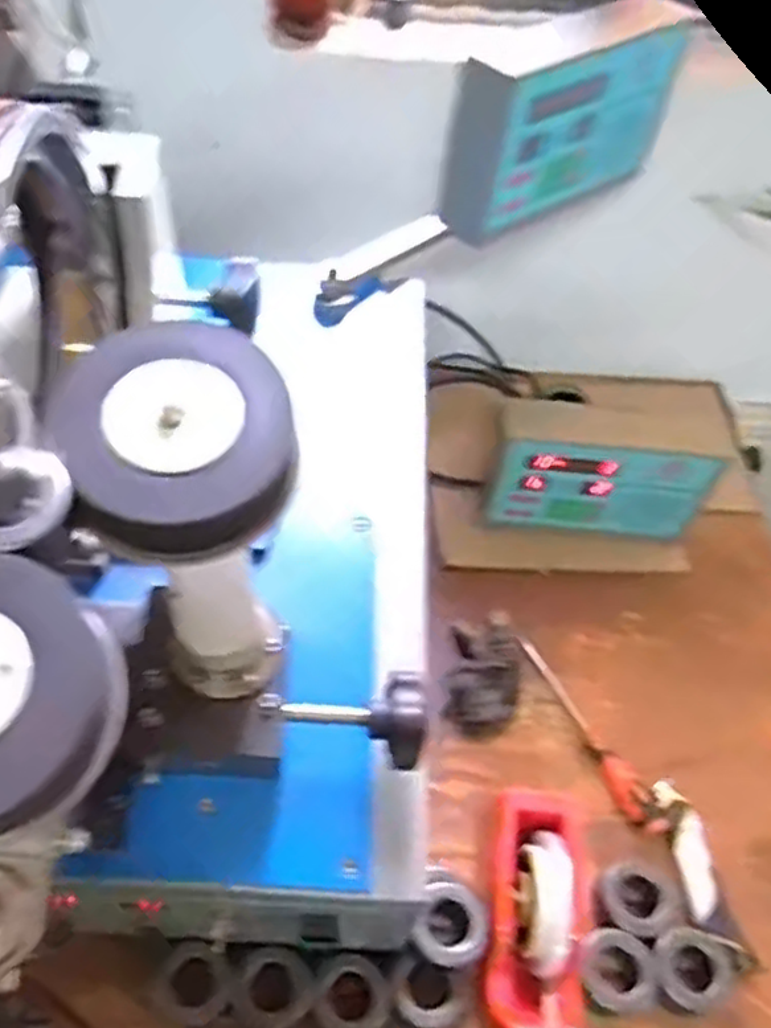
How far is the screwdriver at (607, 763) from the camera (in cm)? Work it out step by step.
Edges: (527, 639), (655, 832)
True span parallel to the image plane ≈ 22.5 cm
Apparent span = √((655 - 527)² + (832 - 639)²) = 232 px
Focal length ≈ 830 px
Depth = focal length · true span / apparent span = 830 · 22.5 / 232 = 80.5 cm
